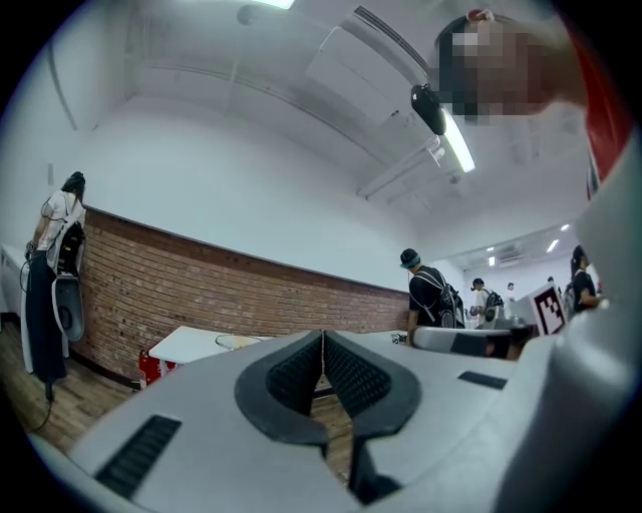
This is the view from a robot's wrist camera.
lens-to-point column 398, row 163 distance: 6 ft.
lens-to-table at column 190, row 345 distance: 2 ft.
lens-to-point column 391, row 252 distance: 8 ft.
